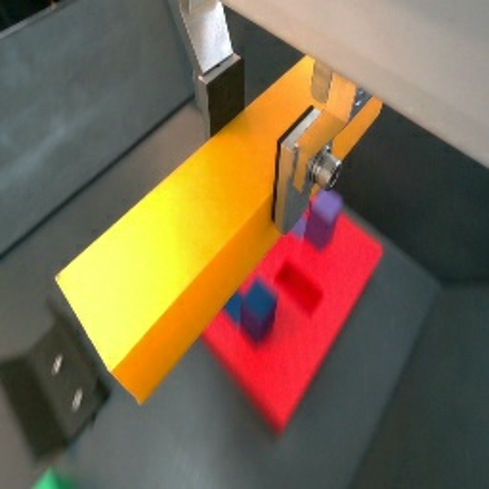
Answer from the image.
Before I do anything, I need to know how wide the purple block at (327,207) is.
I'd put it at 1.2 inches.
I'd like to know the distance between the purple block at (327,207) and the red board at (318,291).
I get 3.3 inches.
